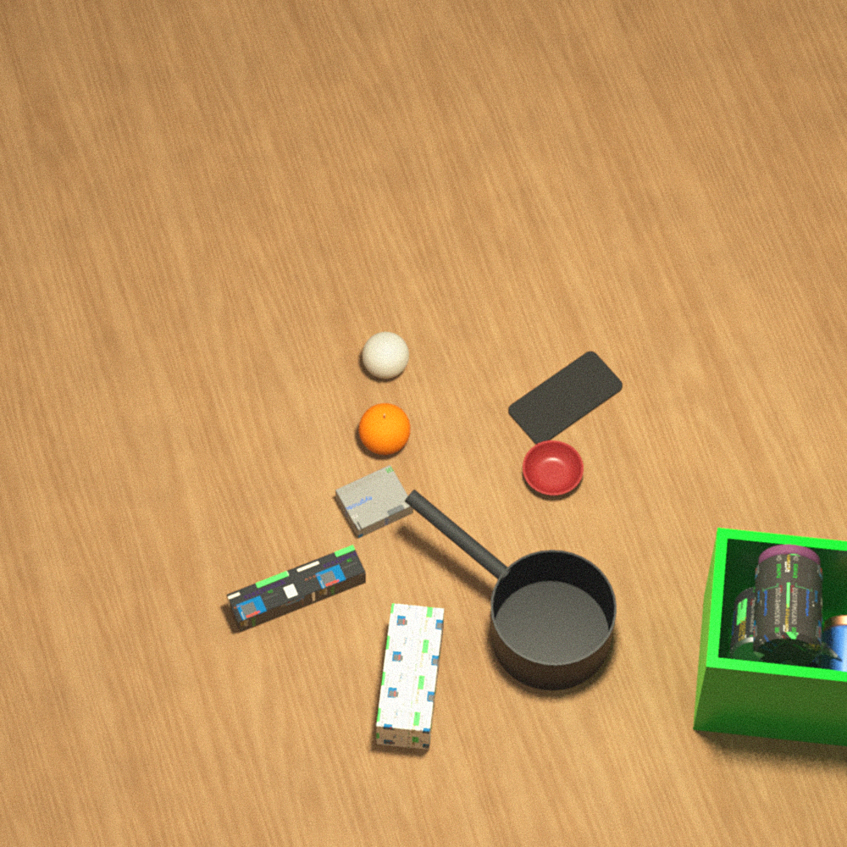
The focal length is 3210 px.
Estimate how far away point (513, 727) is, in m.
4.339
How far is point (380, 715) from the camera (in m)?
4.275
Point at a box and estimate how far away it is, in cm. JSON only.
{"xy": [373, 501], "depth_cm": 446.3}
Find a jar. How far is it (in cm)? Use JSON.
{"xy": [788, 606], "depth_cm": 415.3}
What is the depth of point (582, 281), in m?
4.657
